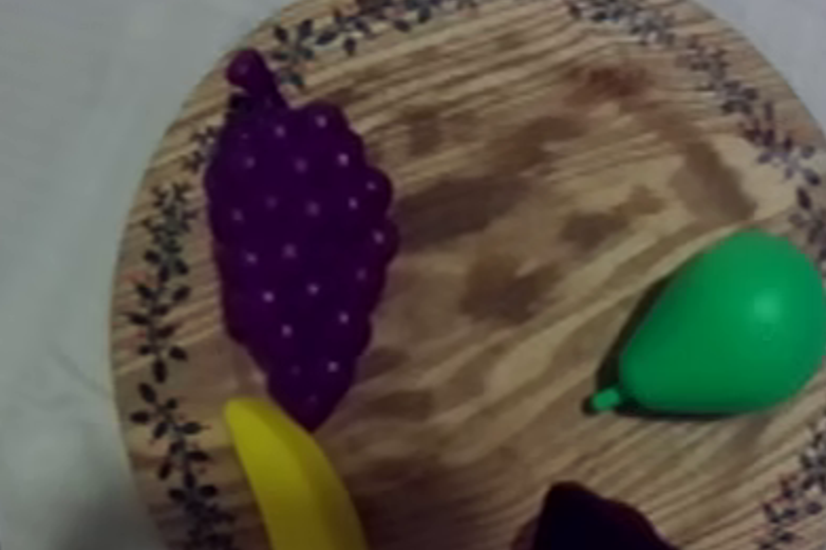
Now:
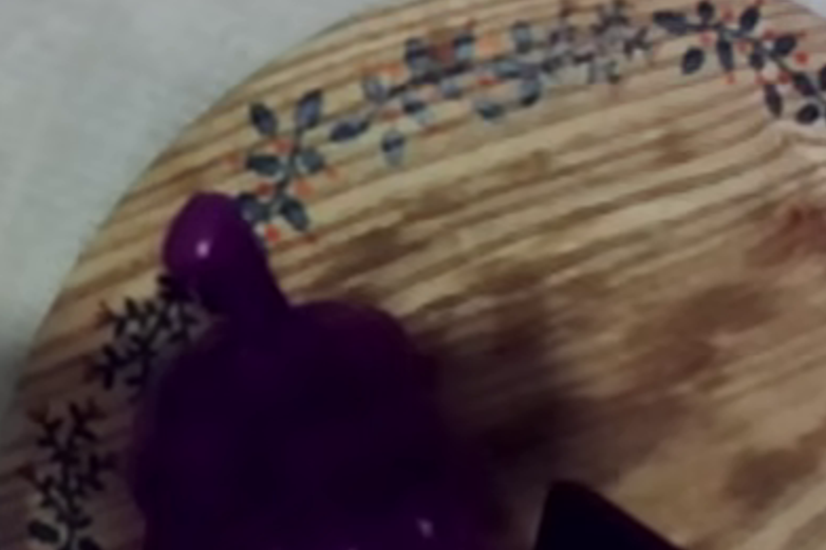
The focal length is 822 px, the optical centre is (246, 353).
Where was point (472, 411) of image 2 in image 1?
[397, 185]
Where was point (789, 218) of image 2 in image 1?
[590, 77]
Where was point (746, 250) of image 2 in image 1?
[564, 96]
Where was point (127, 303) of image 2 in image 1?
[207, 128]
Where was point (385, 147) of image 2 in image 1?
[345, 46]
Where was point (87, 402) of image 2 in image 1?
[183, 182]
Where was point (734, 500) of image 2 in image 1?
[568, 242]
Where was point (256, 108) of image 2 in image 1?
[277, 29]
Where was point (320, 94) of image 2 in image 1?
[310, 21]
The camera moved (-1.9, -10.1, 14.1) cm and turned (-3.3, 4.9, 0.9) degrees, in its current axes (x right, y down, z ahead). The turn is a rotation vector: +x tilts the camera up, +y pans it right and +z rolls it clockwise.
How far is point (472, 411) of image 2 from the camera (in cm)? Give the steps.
Same point in image 1: (397, 185)
Lens distortion: small
Corrected for the turn = (397, 185) rotated by (3.3, -4.9, -0.9) degrees = (324, 136)
Disparity in y = 136 - 411 = -275 px
Pixels from centre = 136 - 353 = -217 px
Depth = (focal length · move down - pixels from centre · move ahead) / disparity = (822 · (-10.1) - (-217) · 14.1) / (-275) = (-8302.2 - (-3059.7)) / (-275) = -5242.5 / (-275) = 19.1 cm
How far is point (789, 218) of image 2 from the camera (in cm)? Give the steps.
Same point in image 1: (590, 77)
Lens distortion: too large to triangulate
Estimated depth ≈ 16.8 cm
